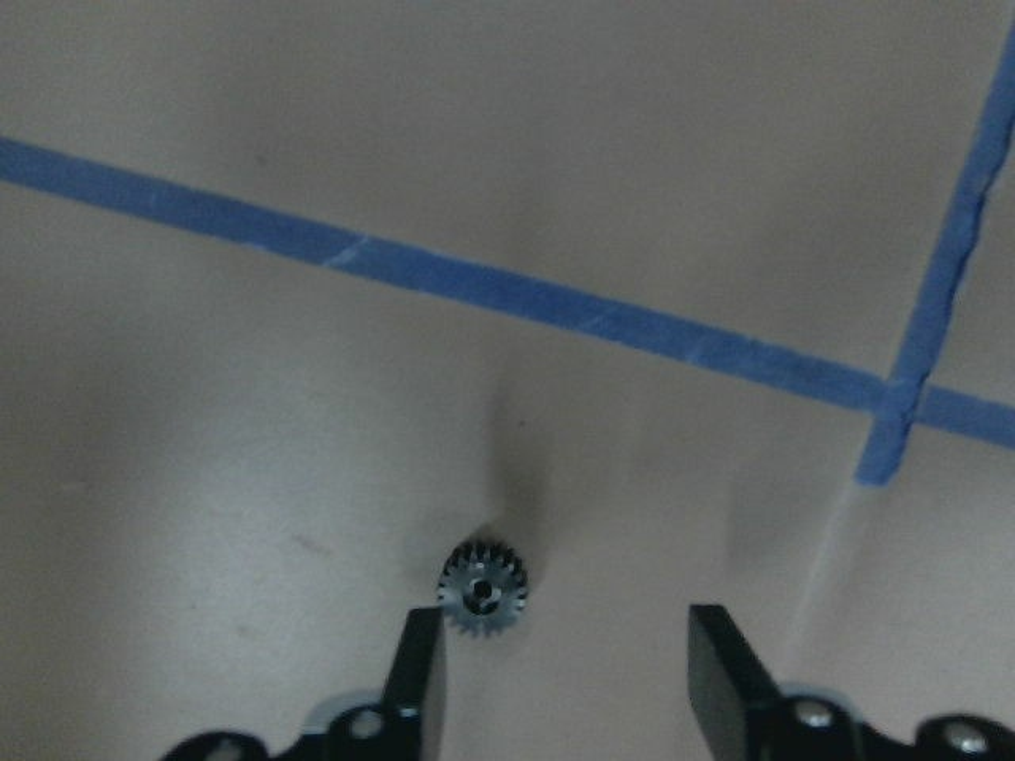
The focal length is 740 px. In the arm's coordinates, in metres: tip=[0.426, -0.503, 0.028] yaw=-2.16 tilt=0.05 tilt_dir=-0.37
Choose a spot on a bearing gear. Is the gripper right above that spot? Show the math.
Bearing gear: pixel (486, 590)
Where the gripper would land: (557, 592)
Offset right in the image ≈ -0.019 m
Offset up in the image ≈ 0.002 m
Image right, in the arm's axes = (cos(yaw), sin(yaw)) = (cos(-2.16), sin(-2.16)) = (-0.556, -0.831)
Image up, in the arm's axes = (-sin(yaw), cos(yaw)) = (0.831, -0.556)
Move = offset right × image right + offset up × image up = -0.019 × (-0.556, -0.831) + 0.002 × (0.831, -0.556) = (0.012, 0.015) m
New position = tip + move = (0.426, -0.503) + (0.012, 0.015) = (0.438, -0.488) m
Length of the move = √(0.012² + 0.015²) = 0.019 m
Lined up (within 0.02 m)? 0.019 < 0.02, so yes
